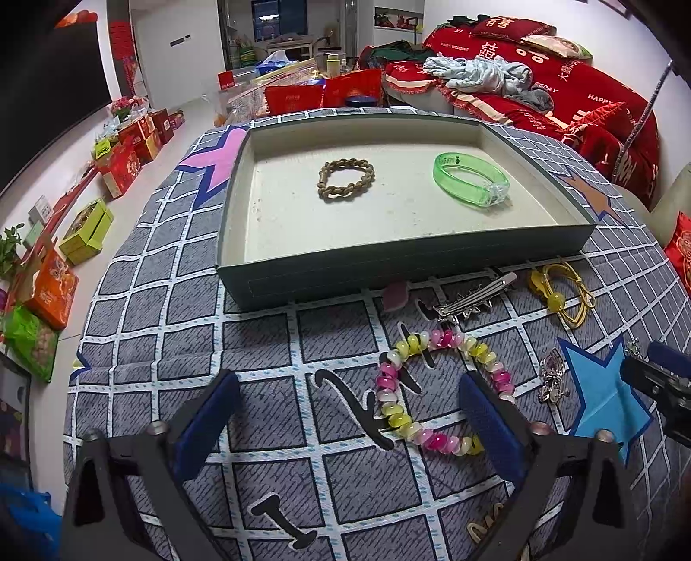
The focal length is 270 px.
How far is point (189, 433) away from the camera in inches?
2.54

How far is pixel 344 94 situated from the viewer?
589 mm

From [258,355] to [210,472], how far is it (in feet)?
0.218

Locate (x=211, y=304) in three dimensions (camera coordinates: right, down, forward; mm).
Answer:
(-83, 5, 147)

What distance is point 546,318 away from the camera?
14.0 cm

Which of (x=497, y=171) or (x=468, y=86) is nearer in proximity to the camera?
(x=497, y=171)

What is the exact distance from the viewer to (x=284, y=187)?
21.4 cm

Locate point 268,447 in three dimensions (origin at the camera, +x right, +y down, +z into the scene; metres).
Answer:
(-0.036, 0.069, 0.103)

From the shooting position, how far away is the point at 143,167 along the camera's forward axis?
157.7 cm

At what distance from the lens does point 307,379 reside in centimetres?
12.2

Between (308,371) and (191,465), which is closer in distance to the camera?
(191,465)

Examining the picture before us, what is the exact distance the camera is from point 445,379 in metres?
0.121

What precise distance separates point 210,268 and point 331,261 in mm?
93

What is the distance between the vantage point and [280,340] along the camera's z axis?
5.27 inches

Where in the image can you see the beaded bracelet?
(436, 384)

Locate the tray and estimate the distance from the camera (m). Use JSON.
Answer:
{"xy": [242, 242], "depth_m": 0.170}

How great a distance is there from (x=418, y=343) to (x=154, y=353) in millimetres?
152

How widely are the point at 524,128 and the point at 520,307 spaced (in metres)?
1.181

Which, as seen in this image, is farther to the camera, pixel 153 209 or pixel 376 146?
pixel 376 146
